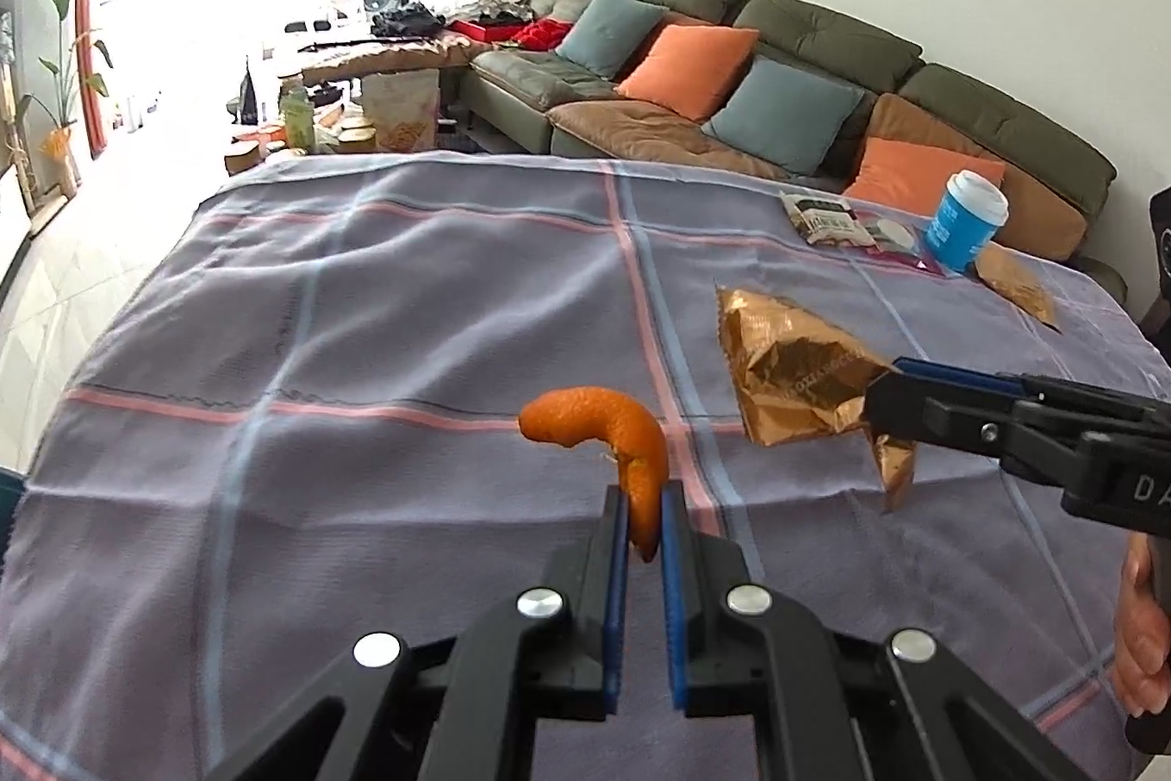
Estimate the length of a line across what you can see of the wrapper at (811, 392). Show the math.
Real size ≈ 3.8 cm
Opposite edges: (788, 440), (842, 330)
Size in the image = √((842 - 788)² + (440 - 330)²) = 123 px
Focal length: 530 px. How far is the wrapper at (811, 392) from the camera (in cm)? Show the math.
Depth = focal length · real size / size in the image = 530 · 3.8 / 123 = 16.4 cm
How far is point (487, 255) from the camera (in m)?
0.256
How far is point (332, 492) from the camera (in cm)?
14.6
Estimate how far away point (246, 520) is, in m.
0.126
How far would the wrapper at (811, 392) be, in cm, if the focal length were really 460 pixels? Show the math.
Depth = focal length · real size / size in the image = 460 · 3.8 / 123 = 14.2 cm
